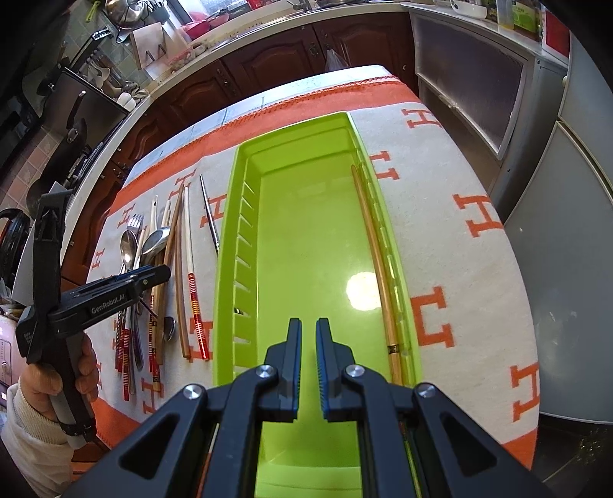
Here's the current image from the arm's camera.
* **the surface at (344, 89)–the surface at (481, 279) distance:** 13 inches
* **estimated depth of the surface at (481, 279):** 5 inches
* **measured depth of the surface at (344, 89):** 11 inches
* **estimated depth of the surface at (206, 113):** 32 inches
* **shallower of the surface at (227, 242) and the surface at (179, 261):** The surface at (227, 242)
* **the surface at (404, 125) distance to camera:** 9 inches
